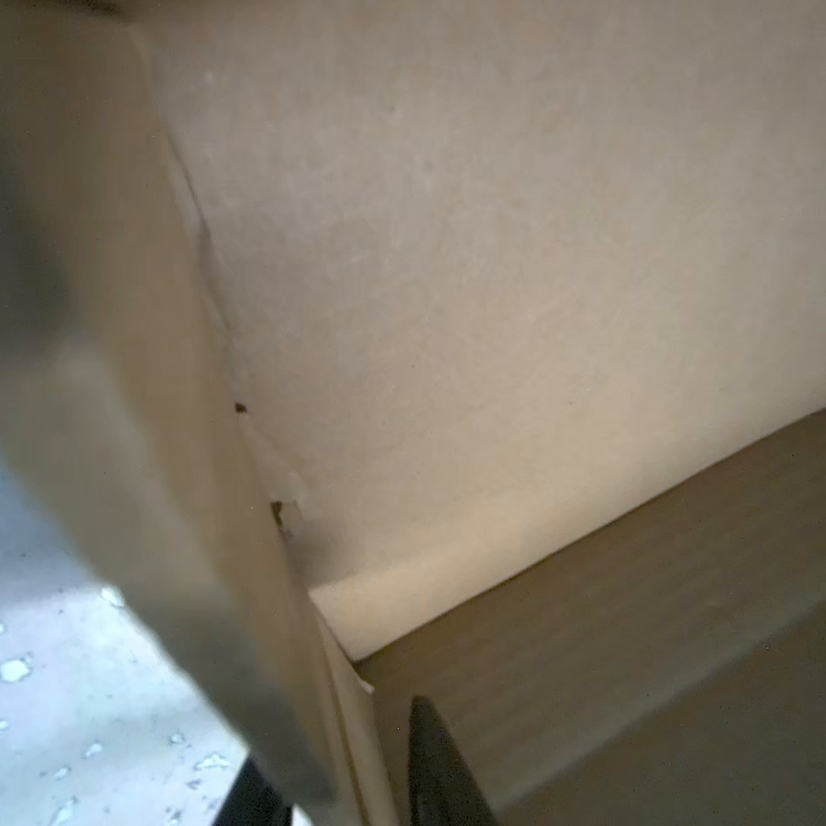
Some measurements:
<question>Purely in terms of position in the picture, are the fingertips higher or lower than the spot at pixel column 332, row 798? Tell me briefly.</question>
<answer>The fingertips are higher in the picture.</answer>
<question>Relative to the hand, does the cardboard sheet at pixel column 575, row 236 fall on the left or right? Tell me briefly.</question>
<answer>That's right.</answer>
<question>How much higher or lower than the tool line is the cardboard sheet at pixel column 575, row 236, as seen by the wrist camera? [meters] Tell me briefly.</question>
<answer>Around 0.082 m up, I think.</answer>
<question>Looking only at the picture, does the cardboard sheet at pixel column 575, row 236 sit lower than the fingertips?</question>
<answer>No.</answer>
